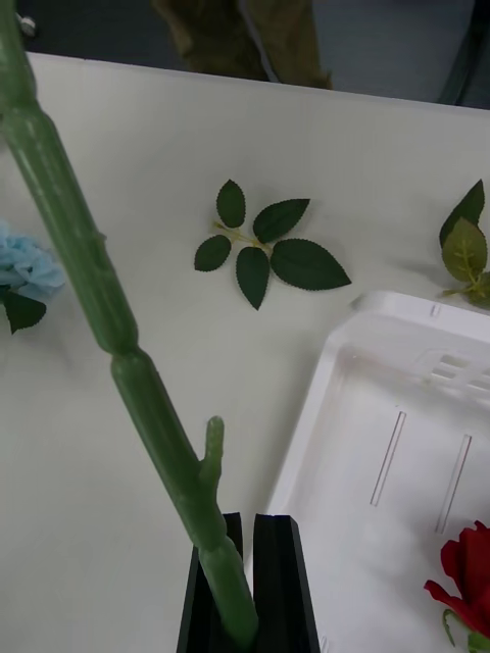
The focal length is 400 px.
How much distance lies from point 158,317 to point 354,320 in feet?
0.703

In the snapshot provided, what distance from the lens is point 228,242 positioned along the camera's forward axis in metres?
0.393

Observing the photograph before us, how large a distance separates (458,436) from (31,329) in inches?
17.32

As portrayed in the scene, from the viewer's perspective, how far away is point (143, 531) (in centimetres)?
36.4

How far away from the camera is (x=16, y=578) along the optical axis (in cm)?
39.5

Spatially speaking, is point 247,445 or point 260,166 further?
point 260,166

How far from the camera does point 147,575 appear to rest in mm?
355

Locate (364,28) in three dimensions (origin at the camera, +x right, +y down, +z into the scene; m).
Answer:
(0.386, -0.928, 1.226)

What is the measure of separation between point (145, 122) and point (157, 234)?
0.484ft

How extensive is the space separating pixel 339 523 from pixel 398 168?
30.7 cm

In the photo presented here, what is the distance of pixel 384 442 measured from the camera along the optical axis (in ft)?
1.011

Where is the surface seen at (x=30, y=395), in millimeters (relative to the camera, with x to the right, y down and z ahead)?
(-230, 74, 438)

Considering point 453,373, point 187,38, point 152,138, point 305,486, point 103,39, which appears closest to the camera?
point 453,373

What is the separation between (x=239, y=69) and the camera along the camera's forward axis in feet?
3.212

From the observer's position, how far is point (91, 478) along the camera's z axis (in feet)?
1.288

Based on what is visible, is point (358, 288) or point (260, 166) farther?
point (260, 166)

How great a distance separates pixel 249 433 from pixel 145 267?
0.203 metres

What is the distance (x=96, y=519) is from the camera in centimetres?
38.1

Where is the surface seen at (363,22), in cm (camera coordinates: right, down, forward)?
(38.4, -94.7, 123.0)

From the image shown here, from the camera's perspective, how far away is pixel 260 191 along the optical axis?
0.400m

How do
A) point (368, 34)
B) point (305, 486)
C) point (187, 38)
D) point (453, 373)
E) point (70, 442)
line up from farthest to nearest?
point (368, 34)
point (187, 38)
point (70, 442)
point (305, 486)
point (453, 373)

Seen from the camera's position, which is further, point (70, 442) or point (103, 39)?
point (103, 39)

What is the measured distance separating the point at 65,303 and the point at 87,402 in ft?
0.383
